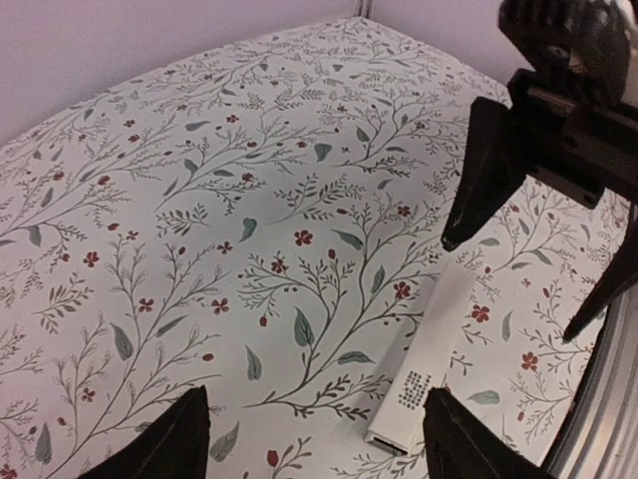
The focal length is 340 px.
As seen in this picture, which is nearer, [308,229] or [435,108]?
[308,229]

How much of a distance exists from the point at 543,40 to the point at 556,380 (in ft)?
0.896

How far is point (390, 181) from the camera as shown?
0.349m

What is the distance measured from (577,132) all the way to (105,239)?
35.8cm

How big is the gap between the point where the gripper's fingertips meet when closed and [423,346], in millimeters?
144

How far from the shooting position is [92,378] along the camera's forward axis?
203 millimetres

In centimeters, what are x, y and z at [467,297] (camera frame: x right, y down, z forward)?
(11.6, 4.8, 24.1)

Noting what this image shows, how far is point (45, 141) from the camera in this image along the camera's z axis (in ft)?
1.190

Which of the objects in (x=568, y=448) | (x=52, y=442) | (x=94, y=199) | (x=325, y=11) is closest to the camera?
(x=52, y=442)

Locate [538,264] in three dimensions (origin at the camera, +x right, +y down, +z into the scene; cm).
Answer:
(22.9, 3.1, 29.8)

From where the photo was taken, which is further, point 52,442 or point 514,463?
point 52,442

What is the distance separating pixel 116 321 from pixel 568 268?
438 mm

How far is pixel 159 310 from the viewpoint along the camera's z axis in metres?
0.244

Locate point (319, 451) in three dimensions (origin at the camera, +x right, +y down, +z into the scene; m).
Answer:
(0.002, 0.142, 0.193)

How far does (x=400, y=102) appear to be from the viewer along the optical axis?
0.454 metres

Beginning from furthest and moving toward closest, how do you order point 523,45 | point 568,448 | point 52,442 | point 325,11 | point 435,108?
point 325,11
point 435,108
point 568,448
point 52,442
point 523,45

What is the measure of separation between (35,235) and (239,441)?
28.9 cm

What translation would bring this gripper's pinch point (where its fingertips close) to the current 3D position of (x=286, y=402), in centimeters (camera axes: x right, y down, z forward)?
(-2.0, 6.2, 11.9)

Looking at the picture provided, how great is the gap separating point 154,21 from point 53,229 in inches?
14.81

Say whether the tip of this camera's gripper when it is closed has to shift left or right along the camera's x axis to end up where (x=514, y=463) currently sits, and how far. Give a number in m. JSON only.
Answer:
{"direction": "right", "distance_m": 0.041}

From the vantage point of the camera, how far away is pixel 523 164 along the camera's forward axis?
0.580ft

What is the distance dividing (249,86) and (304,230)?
26.8 cm

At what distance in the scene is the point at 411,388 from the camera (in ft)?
0.646

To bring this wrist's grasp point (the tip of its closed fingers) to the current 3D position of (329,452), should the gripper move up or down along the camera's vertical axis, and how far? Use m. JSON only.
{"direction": "down", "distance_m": 0.092}

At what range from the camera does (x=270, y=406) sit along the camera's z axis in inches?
8.25

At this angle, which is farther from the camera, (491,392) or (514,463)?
(491,392)

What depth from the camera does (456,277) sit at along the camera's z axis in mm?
251
